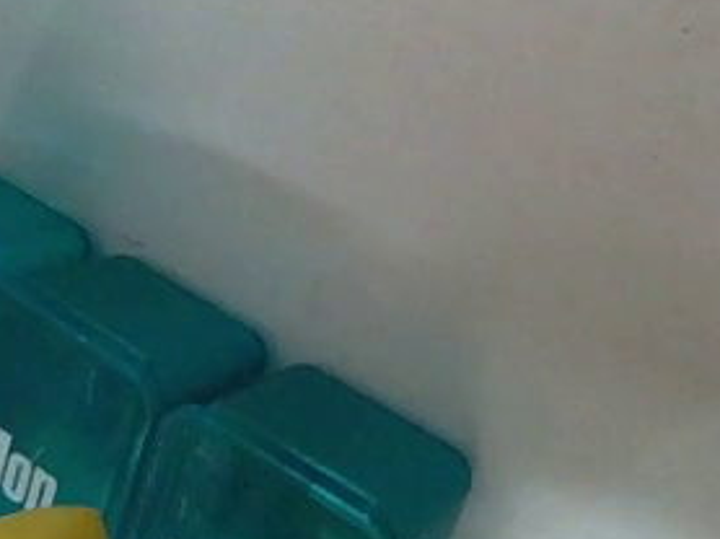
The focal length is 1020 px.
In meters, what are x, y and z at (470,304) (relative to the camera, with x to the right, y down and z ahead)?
(0.012, 0.004, 0.113)

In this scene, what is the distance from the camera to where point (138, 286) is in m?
0.126

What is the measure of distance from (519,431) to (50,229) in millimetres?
63

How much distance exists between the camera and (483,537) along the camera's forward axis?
0.385 ft

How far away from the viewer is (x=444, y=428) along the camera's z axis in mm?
117

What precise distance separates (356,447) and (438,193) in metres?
0.029

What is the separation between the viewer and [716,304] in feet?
0.326

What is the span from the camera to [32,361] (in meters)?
0.115

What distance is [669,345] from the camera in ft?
0.337

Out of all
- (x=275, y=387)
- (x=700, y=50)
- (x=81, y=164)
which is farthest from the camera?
(x=81, y=164)

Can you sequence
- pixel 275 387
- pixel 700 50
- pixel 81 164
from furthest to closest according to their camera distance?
pixel 81 164, pixel 275 387, pixel 700 50

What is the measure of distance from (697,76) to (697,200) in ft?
0.040

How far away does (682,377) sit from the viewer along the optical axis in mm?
103

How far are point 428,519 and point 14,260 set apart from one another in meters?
0.055

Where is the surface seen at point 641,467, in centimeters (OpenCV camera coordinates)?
(3.0, 2.1, 10.7)

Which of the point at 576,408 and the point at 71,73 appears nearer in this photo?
the point at 576,408

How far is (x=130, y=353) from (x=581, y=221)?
0.162ft

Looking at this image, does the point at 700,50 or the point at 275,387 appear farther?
the point at 275,387

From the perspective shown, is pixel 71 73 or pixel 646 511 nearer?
pixel 646 511

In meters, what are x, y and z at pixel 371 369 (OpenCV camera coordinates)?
(0.002, 0.012, 0.121)

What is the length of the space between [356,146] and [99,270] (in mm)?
34

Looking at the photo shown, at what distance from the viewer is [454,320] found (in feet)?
0.374

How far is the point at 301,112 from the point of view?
4.68 inches
